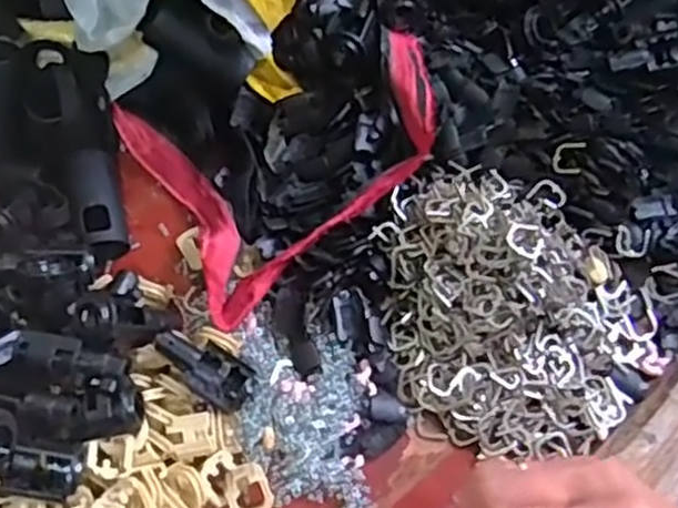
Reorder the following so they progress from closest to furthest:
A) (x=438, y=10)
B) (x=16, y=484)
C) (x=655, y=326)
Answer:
(x=16, y=484)
(x=655, y=326)
(x=438, y=10)

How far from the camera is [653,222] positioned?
1.456 ft

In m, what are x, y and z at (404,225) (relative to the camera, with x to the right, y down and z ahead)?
(0.037, -0.016, 0.438)

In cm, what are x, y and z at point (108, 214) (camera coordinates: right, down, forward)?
(-13.0, -2.2, 43.7)

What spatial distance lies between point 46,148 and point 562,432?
324 millimetres

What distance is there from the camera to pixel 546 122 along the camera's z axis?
450mm

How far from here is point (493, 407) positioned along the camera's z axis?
1.318ft

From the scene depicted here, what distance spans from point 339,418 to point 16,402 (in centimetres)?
15.6

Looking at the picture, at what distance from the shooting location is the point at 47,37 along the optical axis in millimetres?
455

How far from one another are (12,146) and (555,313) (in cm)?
31.6

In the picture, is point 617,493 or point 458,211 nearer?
point 617,493

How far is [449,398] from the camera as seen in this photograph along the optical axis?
404 millimetres

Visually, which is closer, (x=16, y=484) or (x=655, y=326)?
(x=16, y=484)

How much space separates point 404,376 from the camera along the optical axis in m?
0.416

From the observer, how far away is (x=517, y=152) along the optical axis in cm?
44.7

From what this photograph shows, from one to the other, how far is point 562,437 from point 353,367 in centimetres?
11.3

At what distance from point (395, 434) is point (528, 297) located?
0.325 ft

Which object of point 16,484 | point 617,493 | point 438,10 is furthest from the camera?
point 438,10

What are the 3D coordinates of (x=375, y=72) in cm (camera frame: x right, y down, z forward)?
(2.1, -10.5, 45.0)

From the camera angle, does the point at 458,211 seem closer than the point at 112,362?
No

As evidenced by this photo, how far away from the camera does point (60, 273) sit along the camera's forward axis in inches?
15.16

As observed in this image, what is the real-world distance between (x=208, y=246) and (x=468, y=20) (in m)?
0.215

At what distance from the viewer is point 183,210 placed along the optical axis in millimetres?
467
